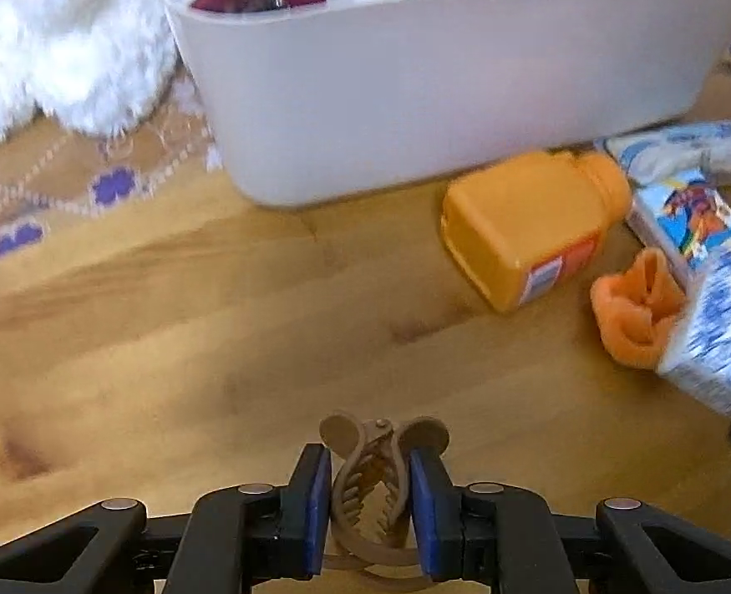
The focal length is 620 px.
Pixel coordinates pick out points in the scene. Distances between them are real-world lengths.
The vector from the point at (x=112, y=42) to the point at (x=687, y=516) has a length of 36.3 cm.
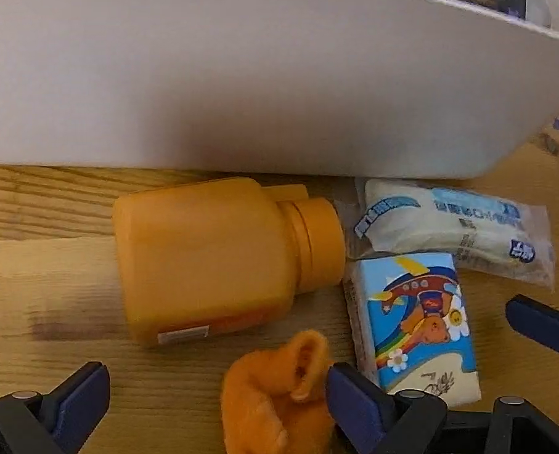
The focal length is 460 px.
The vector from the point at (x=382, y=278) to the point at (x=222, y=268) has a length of 6.8 cm.
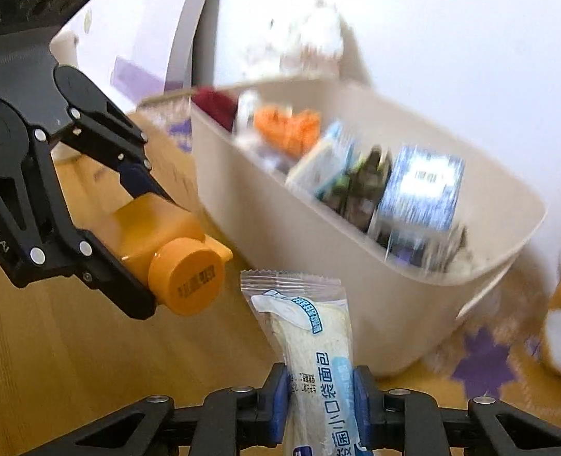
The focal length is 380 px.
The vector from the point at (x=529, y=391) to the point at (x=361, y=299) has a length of 18.6 cm.
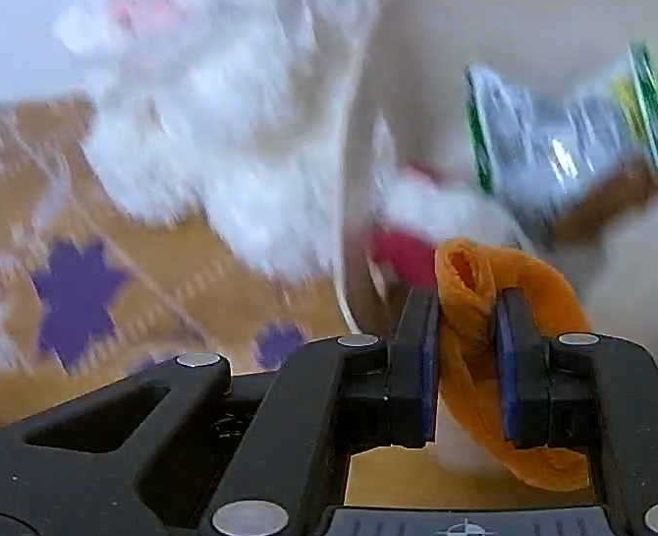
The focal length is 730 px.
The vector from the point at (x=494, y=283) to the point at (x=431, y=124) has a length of 23.8 cm.
